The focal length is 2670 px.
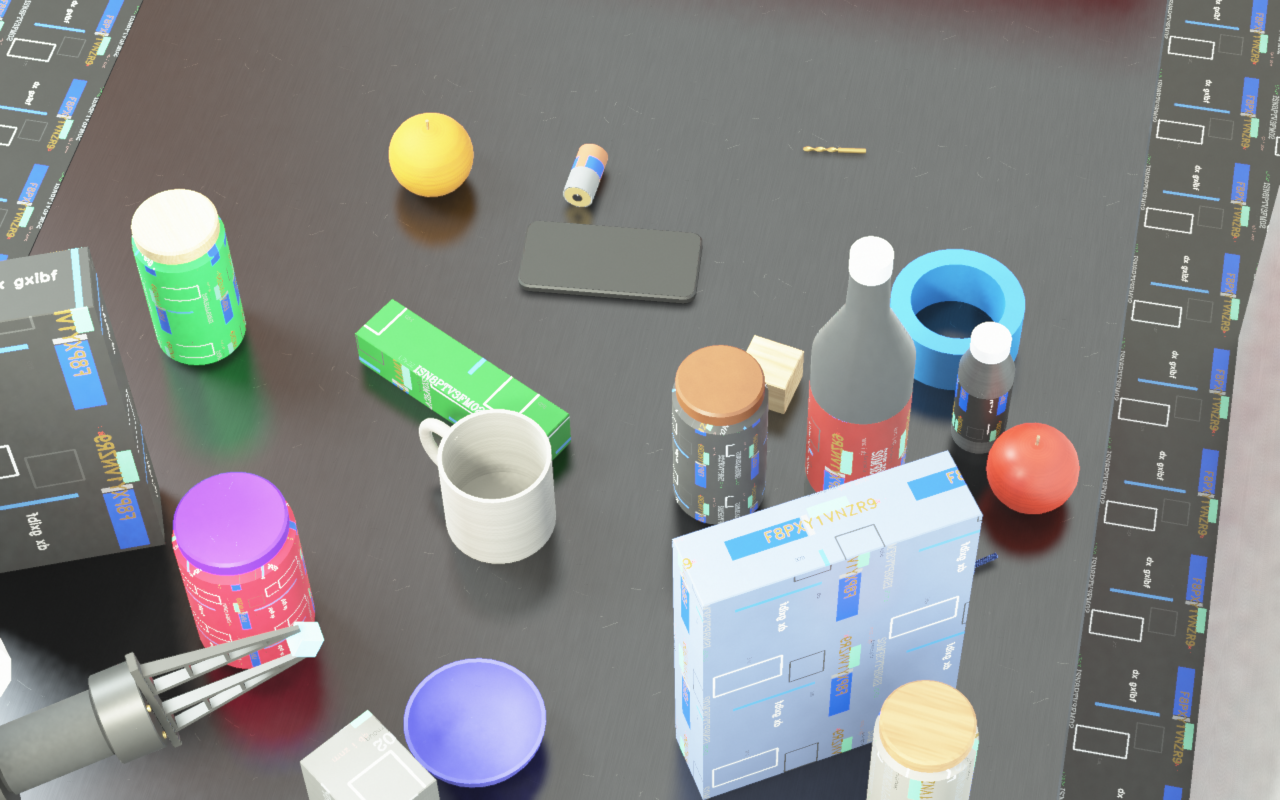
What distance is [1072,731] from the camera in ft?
9.827

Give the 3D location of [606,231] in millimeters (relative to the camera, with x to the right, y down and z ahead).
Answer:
(-28, -142, 2243)

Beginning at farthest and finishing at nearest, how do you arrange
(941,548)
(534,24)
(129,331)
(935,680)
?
(534,24) → (129,331) → (935,680) → (941,548)

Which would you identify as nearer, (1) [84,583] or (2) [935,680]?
(2) [935,680]

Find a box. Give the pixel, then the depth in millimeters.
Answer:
[450, 373], 2120 millimeters

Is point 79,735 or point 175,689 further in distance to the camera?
point 175,689

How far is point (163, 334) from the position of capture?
2153 mm

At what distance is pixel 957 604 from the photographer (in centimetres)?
184.3

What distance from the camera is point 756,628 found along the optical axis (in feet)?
5.800

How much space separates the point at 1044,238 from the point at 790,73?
28.2 cm

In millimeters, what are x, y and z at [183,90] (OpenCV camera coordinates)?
(-403, -273, 2357)

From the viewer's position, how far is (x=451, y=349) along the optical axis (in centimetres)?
213.4

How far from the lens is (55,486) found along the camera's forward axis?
6.523 feet

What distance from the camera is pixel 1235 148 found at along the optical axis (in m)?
3.497

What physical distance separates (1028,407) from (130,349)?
733mm

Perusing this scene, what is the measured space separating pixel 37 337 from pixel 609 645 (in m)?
0.486

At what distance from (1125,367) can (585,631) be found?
1437mm

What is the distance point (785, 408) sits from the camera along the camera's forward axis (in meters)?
2.136
